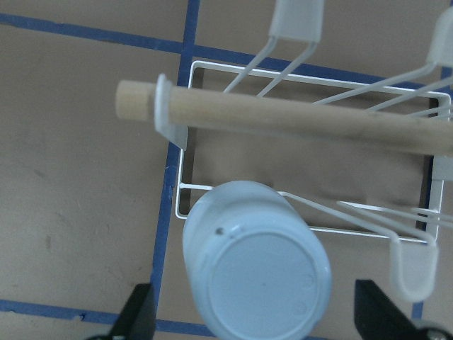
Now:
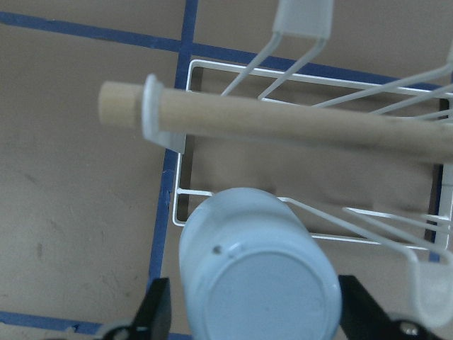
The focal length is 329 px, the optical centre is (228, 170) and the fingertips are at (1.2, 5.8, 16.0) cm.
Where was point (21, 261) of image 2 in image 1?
[31, 253]
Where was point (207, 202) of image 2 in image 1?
[208, 194]
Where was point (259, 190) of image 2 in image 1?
[257, 183]
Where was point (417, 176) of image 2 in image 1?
[407, 172]
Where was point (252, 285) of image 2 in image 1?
[251, 263]
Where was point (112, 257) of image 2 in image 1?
[117, 249]
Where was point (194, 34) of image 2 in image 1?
[195, 36]
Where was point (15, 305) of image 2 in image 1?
[25, 295]
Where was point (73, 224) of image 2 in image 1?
[80, 217]
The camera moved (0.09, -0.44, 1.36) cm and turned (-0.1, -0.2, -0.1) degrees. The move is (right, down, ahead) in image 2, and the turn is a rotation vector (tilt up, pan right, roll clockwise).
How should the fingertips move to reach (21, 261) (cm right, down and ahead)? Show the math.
Match in image 1: (31, 253)
Lens distortion: small
With the camera's turn undone = (31, 253) rotated by (0.1, 0.2, 0.1) degrees = (32, 252)
Shift in x = 32 − 21 = 11 px
Pixels from centre = 32 − 228 = -196 px
Depth = (focal length × move right − pixels from centre × move ahead) ÷ shift = (329 × 0.09 − (-196) × 1.36) ÷ 11 = (29.61 − (-266.56)) ÷ 11 = 296.17 ÷ 11 = 26.9 cm
Right of the camera = (x − centre x) × depth ÷ focal length = (21 − 228) × 26.9 ÷ 329 = -16.9 cm
Down from the camera = (y − centre y) × depth ÷ focal length = (261 − 170) × 26.9 ÷ 329 = 7.4 cm
Offset = (right, down, depth) − fingertips = (-16.9, 7.4, 26.9) − (1.2, 5.8, 16.0) = (-18.1, 1.6, 10.9) cm
Is that point where the fingertips would close? no
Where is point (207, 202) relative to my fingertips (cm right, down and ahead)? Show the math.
Match in image 1: (208, 194)
Lens distortion: small
With the camera's turn undone = (208, 194) rotated by (0.1, 0.2, 0.1) degrees = (209, 193)
Shift in y = 193 − 202 = -9 px, too small to triangulate
Depth ≈ 18.9 cm
Right of the camera = (x − centre x) × depth ÷ focal length = (207 − 228) × 18.9 ÷ 329 = -1.2 cm
Down from the camera = (y − centre y) × depth ÷ focal length = (202 − 170) × 18.9 ÷ 329 = 1.8 cm
Offset = (right, down, depth) − fingertips = (-1.2, 1.8, 18.9) − (1.2, 5.8, 16.0) = (-2.4, -4.0, 2.9) cm
Is that point where the fingertips would close? no
